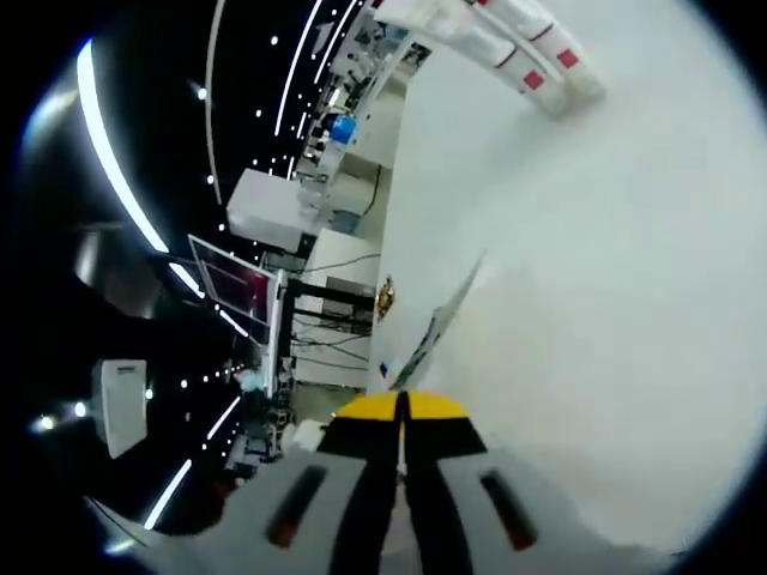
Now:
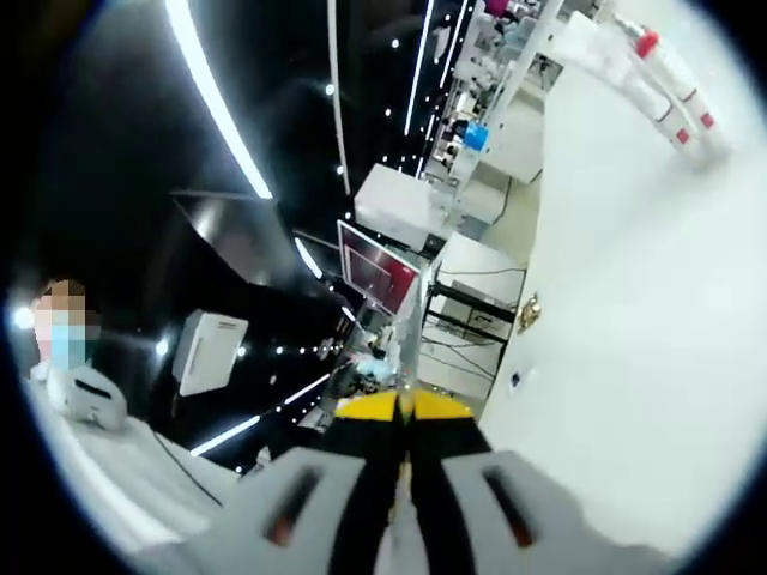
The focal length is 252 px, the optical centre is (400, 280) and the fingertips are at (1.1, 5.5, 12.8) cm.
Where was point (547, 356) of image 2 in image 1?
[408, 337]
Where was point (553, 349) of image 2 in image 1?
[410, 331]
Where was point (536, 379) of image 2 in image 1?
[401, 363]
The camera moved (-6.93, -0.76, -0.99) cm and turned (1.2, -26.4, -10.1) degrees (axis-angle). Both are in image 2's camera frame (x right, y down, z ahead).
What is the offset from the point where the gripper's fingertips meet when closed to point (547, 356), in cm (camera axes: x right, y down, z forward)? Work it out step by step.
In image 1: (408, 337)
Lens distortion: too large to triangulate
Depth ≈ 30.3 cm
Right of the camera ≈ 20.8 cm
Down from the camera ≈ 10.8 cm
From the fingertips = (right, down, depth) - fingertips = (20.8, 10.8, 30.3) - (1.1, 5.5, 12.8) = (19.7, 5.3, 17.5) cm
Between the fingers? no
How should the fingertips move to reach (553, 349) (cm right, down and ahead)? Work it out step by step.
In image 1: (410, 331)
Lens distortion: too large to triangulate
Depth ≈ 29.6 cm
Right of the camera ≈ 21.2 cm
Down from the camera ≈ 9.6 cm
From the fingertips = (right, down, depth) - fingertips = (21.2, 9.6, 29.6) - (1.1, 5.5, 12.8) = (20.1, 4.1, 16.8) cm
Between the fingers? no
